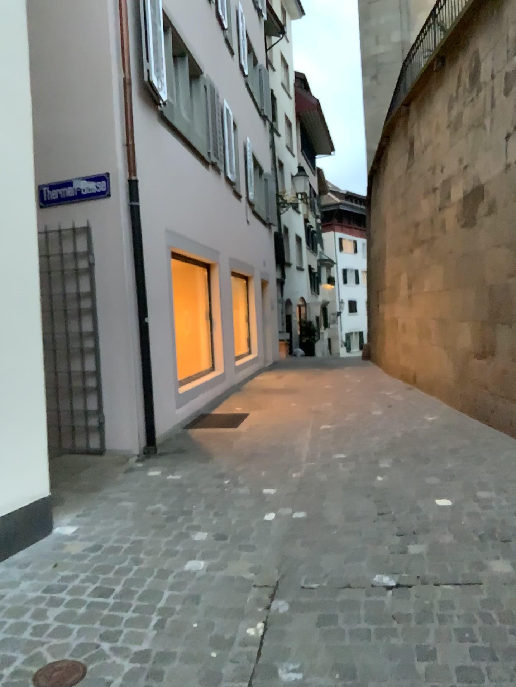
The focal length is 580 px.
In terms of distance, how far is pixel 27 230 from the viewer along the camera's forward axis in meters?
3.20

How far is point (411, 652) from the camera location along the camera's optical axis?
214 centimetres

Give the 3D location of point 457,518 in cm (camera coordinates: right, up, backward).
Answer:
(115, -105, -332)

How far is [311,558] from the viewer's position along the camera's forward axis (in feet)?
9.75

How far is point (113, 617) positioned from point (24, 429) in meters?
1.21

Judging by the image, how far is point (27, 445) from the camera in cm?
320

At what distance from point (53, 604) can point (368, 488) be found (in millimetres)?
2184

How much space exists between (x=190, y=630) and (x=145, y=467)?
2.49 m

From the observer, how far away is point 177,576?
282cm

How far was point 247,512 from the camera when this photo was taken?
3662 millimetres

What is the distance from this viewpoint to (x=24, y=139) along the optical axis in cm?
323

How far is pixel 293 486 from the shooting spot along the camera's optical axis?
13.6ft

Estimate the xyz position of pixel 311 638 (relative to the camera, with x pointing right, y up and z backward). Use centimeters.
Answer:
(22, -120, -227)

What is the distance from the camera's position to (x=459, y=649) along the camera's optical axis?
7.02 ft

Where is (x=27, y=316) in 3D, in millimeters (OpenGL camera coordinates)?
(-1279, 107, -3203)

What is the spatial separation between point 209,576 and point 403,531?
112 centimetres

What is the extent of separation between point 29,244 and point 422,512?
2.76m
